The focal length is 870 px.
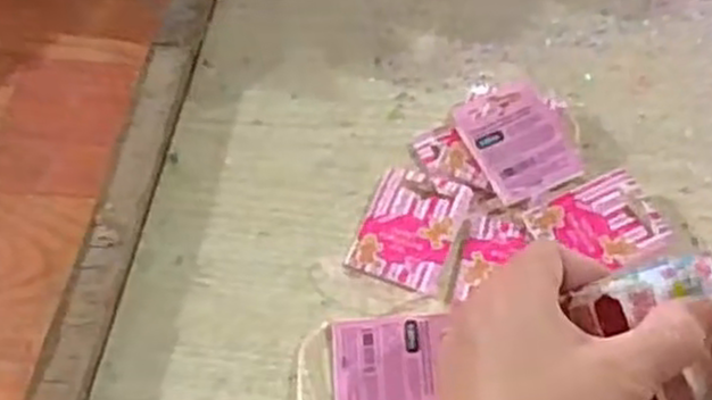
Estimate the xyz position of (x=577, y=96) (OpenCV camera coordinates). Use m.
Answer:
(0.119, -0.056, 0.469)

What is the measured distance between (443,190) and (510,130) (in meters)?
0.047

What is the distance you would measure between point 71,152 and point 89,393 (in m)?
0.133

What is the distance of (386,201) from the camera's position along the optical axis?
1.410ft

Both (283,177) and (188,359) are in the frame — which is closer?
(188,359)

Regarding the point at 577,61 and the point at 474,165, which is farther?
the point at 577,61

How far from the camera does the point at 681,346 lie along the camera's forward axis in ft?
0.982

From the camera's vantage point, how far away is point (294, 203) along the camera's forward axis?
17.34 inches

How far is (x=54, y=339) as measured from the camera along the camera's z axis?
15.39 inches

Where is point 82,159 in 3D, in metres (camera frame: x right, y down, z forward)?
(-0.141, -0.021, 0.450)

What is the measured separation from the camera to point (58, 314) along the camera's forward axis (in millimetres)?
398

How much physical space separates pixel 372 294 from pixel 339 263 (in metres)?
0.023

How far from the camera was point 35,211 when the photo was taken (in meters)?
0.429

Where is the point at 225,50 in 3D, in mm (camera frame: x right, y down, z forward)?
(-74, -85, 497)

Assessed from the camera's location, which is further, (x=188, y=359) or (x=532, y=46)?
(x=532, y=46)

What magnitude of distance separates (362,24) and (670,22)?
0.576ft

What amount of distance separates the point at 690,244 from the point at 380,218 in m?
0.149

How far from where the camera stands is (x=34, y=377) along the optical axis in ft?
1.247

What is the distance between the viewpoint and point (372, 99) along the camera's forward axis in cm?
47.5

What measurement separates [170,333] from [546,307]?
179 mm

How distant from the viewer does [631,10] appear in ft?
1.642
